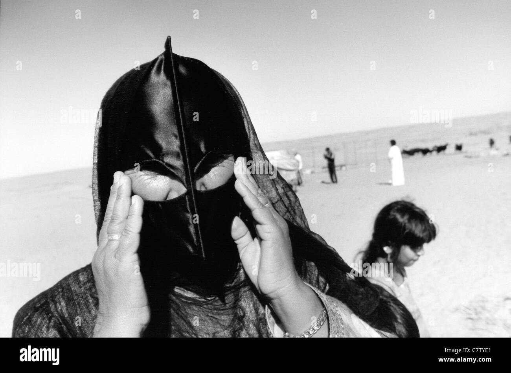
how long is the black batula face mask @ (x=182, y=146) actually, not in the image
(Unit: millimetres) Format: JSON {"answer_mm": 299}
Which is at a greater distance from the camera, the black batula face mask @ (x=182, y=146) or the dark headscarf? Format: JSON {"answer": "dark headscarf"}
